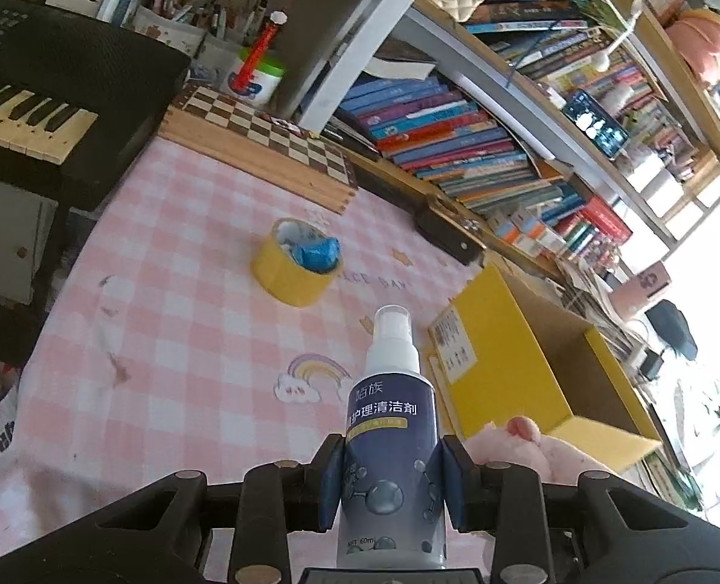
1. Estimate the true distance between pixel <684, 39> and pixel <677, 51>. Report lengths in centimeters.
Best guess: 3.7 cm.
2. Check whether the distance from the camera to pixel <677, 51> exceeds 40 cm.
Yes.
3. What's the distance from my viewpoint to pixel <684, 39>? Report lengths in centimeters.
It's 63.6 cm away.
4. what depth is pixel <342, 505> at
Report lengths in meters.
Looks like 0.111 m.
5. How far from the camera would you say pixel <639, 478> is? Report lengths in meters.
Depth: 0.618 m.
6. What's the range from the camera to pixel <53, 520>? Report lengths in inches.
That's 7.2 in.
